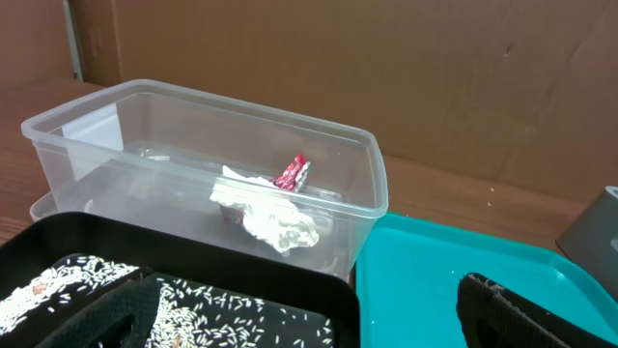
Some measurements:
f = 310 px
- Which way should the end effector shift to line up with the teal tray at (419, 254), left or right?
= right
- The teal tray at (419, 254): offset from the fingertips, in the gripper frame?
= 0.133 metres right, 0.181 metres down and 0.227 metres forward.
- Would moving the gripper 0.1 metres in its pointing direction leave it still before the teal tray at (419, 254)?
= Yep.
